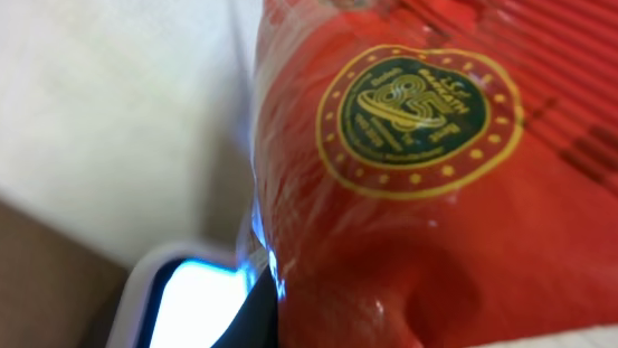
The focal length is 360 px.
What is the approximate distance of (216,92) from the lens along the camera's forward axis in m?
0.185

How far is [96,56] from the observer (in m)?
0.176

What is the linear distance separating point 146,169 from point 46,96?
0.060 m

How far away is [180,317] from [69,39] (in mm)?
139

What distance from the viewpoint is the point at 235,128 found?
7.68 inches

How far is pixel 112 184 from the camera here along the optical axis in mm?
210

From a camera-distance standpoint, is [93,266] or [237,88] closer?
[237,88]

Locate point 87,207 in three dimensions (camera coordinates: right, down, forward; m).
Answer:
(-0.131, 0.020, 0.217)

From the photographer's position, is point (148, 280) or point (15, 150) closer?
point (148, 280)

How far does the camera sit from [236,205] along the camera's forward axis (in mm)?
217

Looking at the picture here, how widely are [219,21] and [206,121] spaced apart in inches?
2.02

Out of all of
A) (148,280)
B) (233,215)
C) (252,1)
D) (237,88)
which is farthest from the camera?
(233,215)

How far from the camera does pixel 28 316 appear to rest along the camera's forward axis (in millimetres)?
186

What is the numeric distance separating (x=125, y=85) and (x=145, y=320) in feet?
0.373

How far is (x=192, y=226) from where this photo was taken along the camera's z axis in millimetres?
223

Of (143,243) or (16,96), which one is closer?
(16,96)

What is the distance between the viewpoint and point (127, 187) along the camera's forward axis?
0.210 metres

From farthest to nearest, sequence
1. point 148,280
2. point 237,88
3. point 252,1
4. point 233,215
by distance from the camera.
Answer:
point 233,215, point 237,88, point 252,1, point 148,280

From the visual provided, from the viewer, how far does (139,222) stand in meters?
0.221

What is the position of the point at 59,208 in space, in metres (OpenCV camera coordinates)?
(-0.149, 0.021, 0.218)

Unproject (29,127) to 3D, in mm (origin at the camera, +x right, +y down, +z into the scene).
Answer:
(-149, -25, 193)

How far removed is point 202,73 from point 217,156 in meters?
0.046

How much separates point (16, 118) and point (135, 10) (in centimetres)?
9.1
